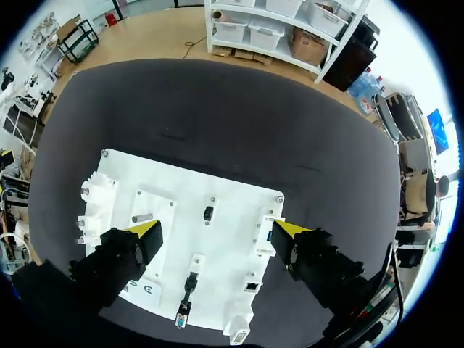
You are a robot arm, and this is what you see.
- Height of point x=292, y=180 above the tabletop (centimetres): 0.0
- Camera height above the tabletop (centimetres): 20.6
